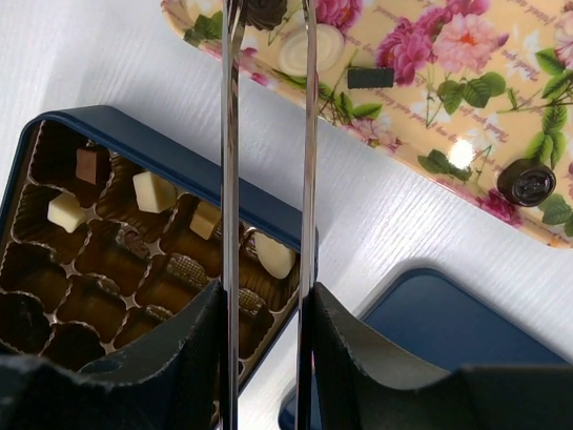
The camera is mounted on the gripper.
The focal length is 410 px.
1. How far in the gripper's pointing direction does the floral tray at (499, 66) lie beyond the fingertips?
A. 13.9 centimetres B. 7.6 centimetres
A
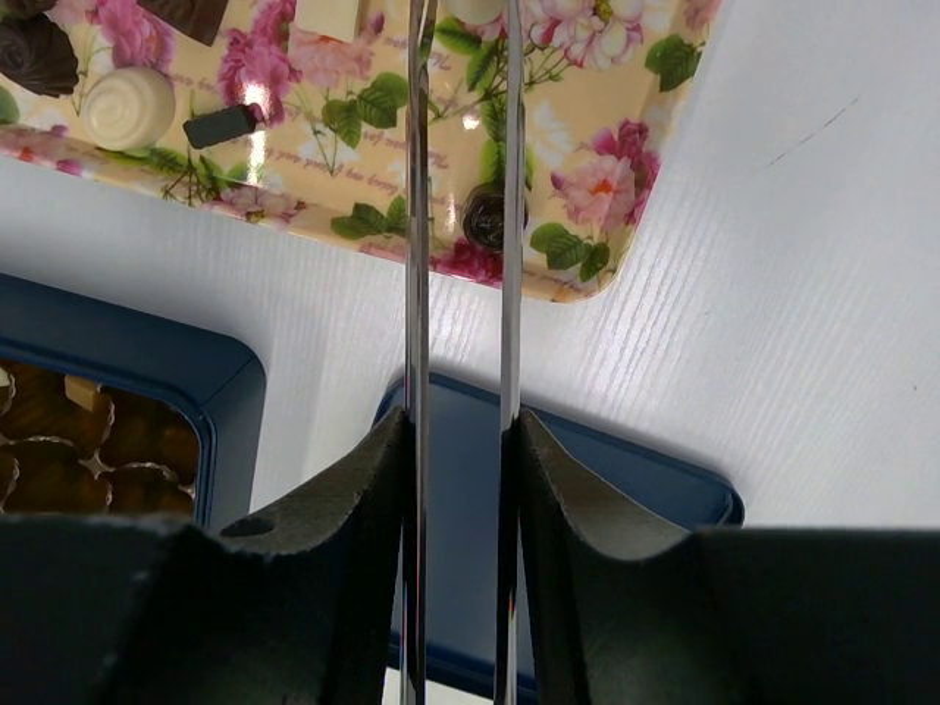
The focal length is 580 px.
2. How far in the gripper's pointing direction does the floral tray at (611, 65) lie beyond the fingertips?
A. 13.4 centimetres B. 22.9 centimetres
A
